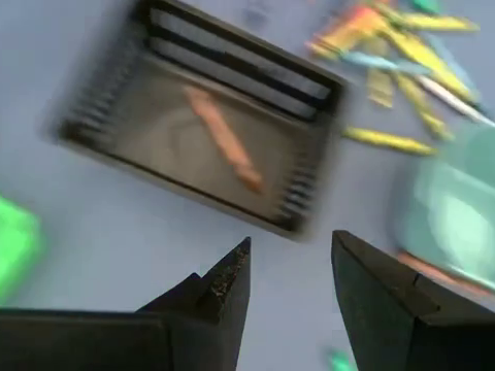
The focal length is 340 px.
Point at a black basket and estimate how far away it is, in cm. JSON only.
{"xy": [131, 122], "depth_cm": 23.8}
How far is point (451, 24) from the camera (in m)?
0.314
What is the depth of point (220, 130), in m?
0.245
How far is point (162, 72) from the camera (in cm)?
24.9
